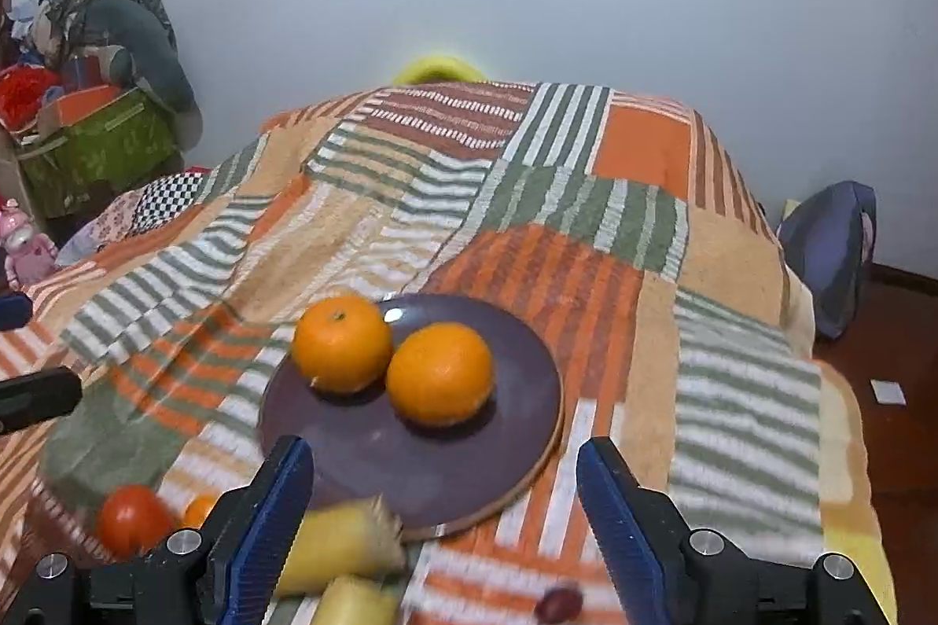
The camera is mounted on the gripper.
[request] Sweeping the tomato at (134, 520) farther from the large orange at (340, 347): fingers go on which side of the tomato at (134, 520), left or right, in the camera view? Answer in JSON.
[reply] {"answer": "right"}
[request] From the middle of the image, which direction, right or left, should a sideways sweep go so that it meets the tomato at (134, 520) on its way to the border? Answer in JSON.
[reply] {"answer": "left"}
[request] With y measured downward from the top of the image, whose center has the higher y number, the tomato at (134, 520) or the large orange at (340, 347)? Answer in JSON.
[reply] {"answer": "the tomato"}
